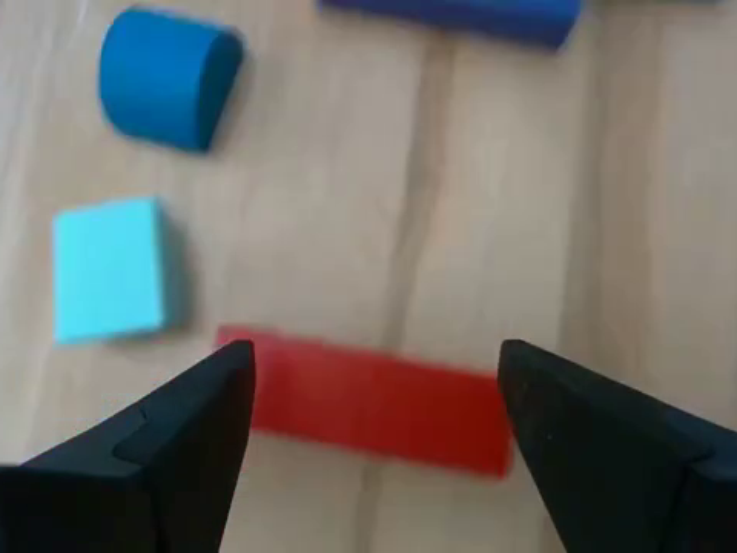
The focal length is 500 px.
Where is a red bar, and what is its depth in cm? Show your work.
Pixel: (378, 404)
Opposite edges: (354, 447), (373, 352)
Span in pixels = √((373 − 354)² + (447 − 352)²) = 97 px
True span ≈ 2.3 cm
Depth = focal length × true span / span in pixels = 500 × 2.3 / 97 = 11.9 cm
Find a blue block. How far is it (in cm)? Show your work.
Pixel: (171, 56)
Opposite edges: (100, 61), (228, 95)
Span in pixels = √((228 − 100)² + (95 − 61)²) = 132 px
True span ≈ 3.5 cm
Depth = focal length × true span / span in pixels = 500 × 3.5 / 132 = 13.3 cm
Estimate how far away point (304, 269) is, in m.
0.140
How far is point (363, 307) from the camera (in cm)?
13.7
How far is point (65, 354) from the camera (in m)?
0.141
